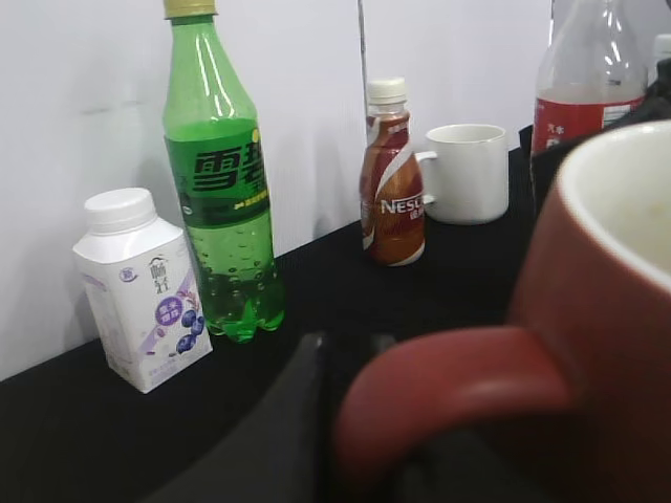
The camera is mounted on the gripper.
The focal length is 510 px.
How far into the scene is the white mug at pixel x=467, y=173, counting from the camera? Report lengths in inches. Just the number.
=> 20
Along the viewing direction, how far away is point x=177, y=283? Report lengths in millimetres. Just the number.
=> 330
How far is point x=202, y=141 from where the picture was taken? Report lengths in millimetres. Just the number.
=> 315
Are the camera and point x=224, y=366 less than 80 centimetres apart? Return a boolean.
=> True
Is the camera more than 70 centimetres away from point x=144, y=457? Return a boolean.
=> False
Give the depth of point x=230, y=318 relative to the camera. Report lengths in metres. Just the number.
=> 0.37
